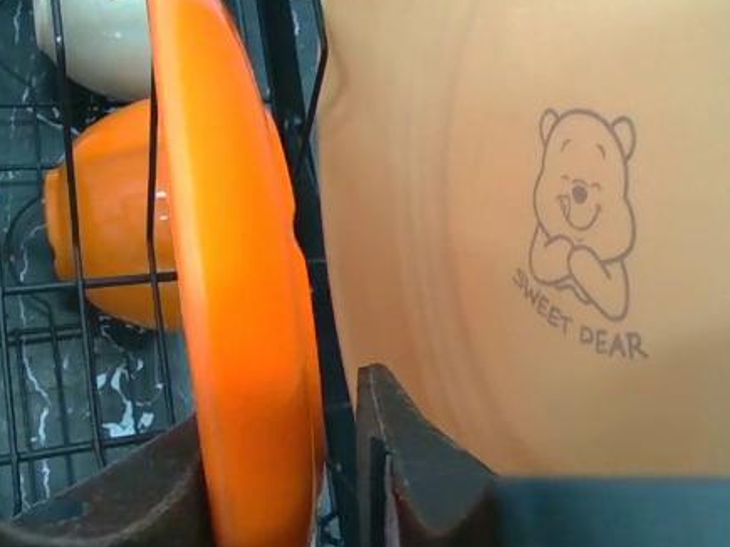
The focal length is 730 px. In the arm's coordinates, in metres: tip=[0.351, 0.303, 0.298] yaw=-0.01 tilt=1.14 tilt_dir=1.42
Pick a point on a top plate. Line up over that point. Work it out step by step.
Top plate: at (688, 119)
Going straight down, the gripper lands at: (178, 445)
Error right in the image ~ 0.046 m
Error up in the image ~ 0.034 m
Image right, in the arm's axes = (cos(yaw), sin(yaw)) = (cos(-0.01), sin(-0.01)) = (1.000, -0.010)
Image up, in the arm's axes = (-sin(yaw), cos(yaw)) = (0.010, 1.000)
Move = error right * image right + error up * image up = 0.046 * (1.000, -0.010) + 0.034 * (0.010, 1.000) = (0.046, 0.034) m
New position = tip + move = (0.351, 0.303) + (0.046, 0.034) = (0.397, 0.337) m
Distance to move = sqrt(0.046**2 + 0.034**2) = 0.057 m
Lined up before moving (within 0.02 m)? 0.057 >= 0.02, so no
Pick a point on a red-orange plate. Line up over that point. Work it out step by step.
Red-orange plate: at (244, 291)
Going straight down, the gripper lands at: (178, 445)
Error right in the image ~ -0.022 m, ignoring height (the point only appears right of the landing spot because of the viewpoint)
Error up in the image ~ 0.005 m
Image right, in the arm's axes = (cos(yaw), sin(yaw)) = (cos(-0.01), sin(-0.01)) = (1.000, -0.010)
Image up, in the arm's axes = (-sin(yaw), cos(yaw)) = (0.010, 1.000)
Move = error right * image right + error up * image up = -0.022 * (1.000, -0.010) + 0.005 * (0.010, 1.000) = (-0.022, 0.005) m
New position = tip + move = (0.351, 0.303) + (-0.022, 0.005) = (0.329, 0.308) m
Distance to move = sqrt((-0.022)**2 + 0.005**2) = 0.023 m
Lined up before moving (within 0.02 m)? 0.023 >= 0.02, so no
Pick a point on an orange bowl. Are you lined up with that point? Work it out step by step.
Orange bowl: at (111, 145)
Going straight down, the gripper lands at: (178, 445)
Error right in the image ~ -0.045 m
Error up in the image ~ 0.127 m
Image right, in the arm's axes = (cos(yaw), sin(yaw)) = (cos(-0.01), sin(-0.01)) = (1.000, -0.010)
Image up, in the arm's axes = (-sin(yaw), cos(yaw)) = (0.010, 1.000)
Move = error right * image right + error up * image up = -0.045 * (1.000, -0.010) + 0.127 * (0.010, 1.000) = (-0.044, 0.127) m
New position = tip + move = (0.351, 0.303) + (-0.044, 0.127) = (0.307, 0.430) m
Distance to move = sqrt((-0.044)**2 + 0.127**2) = 0.134 m
Lined up (within 0.02 m)? 0.134 >= 0.02, so no
